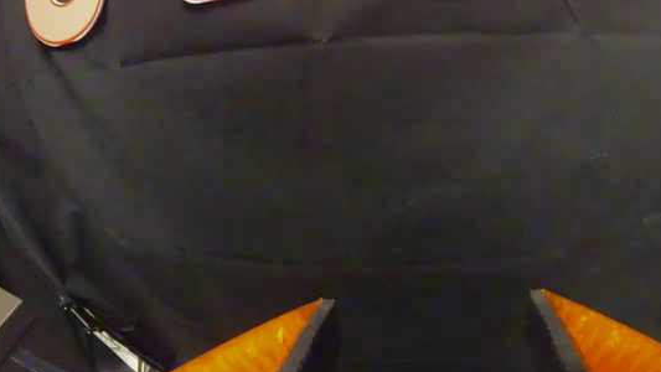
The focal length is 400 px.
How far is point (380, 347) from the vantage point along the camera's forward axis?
749 mm

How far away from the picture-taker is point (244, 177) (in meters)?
0.580

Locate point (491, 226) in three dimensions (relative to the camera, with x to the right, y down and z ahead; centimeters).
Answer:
(22.9, 7.2, 54.3)

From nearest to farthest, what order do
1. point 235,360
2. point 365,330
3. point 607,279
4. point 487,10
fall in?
point 235,360, point 487,10, point 607,279, point 365,330

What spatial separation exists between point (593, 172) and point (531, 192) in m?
0.097

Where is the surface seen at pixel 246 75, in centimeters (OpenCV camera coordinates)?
(-11.5, -15.8, 49.1)

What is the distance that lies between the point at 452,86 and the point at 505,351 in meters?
0.632

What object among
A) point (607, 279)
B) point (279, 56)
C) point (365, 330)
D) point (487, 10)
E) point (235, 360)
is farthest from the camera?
point (365, 330)

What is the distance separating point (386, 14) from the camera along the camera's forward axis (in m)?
0.415

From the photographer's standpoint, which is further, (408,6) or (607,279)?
(607,279)

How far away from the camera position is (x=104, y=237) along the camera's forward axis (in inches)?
30.09

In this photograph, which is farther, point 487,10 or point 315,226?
point 315,226

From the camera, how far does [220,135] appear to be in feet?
1.804

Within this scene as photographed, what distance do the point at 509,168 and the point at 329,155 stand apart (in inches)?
9.45

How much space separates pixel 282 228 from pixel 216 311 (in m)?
0.347

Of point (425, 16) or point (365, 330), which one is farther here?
point (365, 330)

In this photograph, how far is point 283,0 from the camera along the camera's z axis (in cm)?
42.9

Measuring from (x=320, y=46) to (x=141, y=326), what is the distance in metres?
0.975

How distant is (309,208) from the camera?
1.921ft

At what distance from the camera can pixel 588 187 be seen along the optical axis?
481 mm

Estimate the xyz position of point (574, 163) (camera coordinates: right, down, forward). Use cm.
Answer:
(32.6, -2.9, 46.6)

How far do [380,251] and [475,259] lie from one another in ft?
0.487

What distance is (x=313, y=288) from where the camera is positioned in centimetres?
68.2
